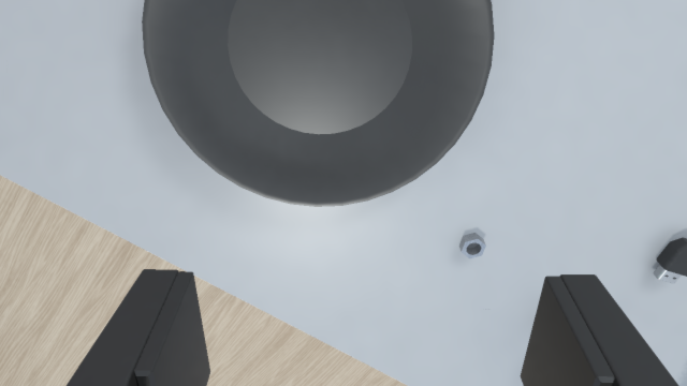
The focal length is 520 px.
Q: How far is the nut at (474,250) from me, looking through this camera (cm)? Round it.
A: 31
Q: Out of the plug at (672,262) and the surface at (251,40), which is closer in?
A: surface at (251,40)
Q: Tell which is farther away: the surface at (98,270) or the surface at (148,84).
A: surface at (98,270)
